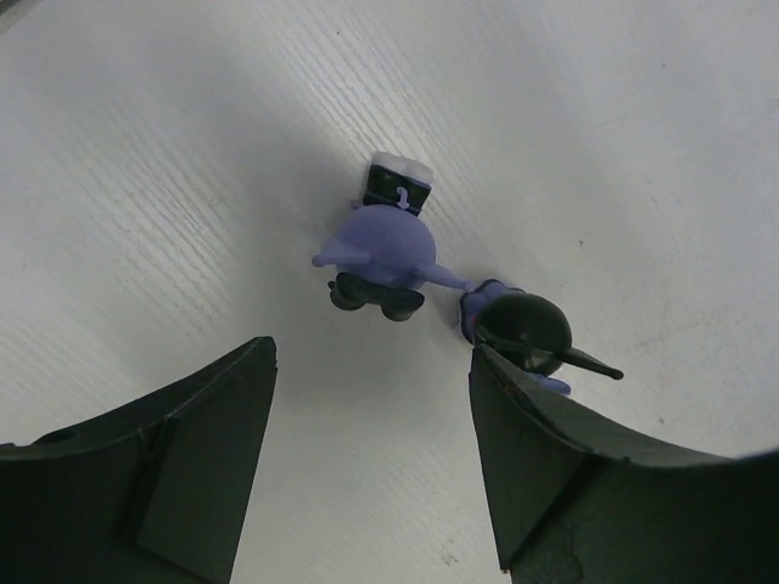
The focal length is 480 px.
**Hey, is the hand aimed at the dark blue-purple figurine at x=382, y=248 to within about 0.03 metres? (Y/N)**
Y.

